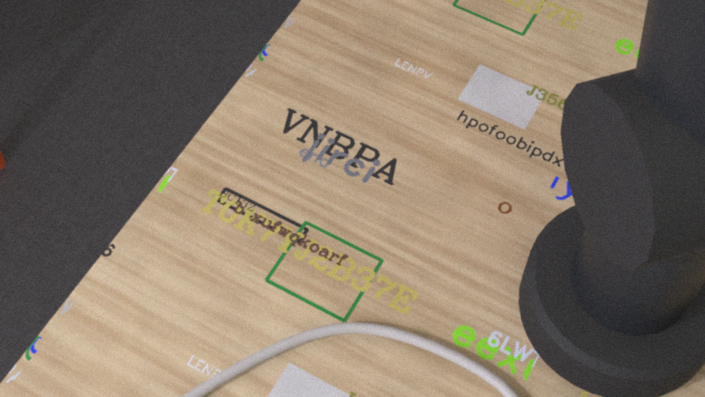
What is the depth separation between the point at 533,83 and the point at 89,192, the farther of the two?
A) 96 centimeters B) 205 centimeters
A

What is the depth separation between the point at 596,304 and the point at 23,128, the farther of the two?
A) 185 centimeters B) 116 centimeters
B

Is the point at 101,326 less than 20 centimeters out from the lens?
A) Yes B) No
B

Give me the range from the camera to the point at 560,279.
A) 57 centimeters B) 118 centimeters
A

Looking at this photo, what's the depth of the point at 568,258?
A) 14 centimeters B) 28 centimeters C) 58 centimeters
C

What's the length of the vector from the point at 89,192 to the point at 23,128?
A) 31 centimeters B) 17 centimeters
B

